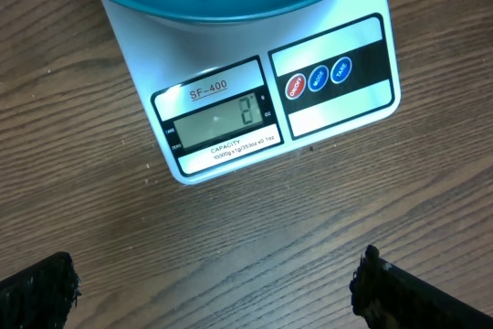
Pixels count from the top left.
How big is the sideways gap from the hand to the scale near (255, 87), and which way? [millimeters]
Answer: 21 mm to the right, roughly.
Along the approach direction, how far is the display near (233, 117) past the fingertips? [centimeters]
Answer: Roughly 10.5 cm ahead of the tips.
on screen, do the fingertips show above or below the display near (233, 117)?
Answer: The fingertips appear below the display near (233, 117) in the photo.
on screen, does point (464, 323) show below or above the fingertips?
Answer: Point (464, 323) appears below the fingertips in the picture.
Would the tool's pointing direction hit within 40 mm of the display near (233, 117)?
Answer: yes
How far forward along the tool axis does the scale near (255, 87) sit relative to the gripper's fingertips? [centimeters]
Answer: 10.8 cm from the fingertips.
